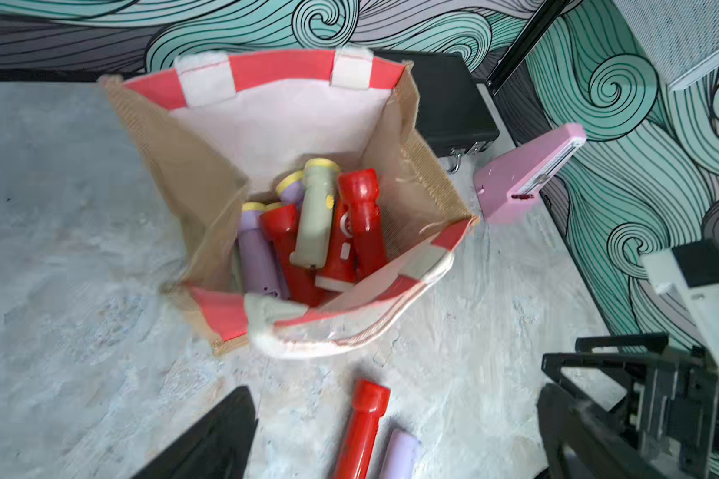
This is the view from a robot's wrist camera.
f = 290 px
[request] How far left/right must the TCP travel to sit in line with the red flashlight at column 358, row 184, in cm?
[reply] left by 4.0 centimeters
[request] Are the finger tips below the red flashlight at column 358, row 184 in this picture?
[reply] yes
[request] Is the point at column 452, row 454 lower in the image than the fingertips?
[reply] yes
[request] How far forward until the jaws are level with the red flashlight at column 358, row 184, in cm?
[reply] around 24.6 centimeters
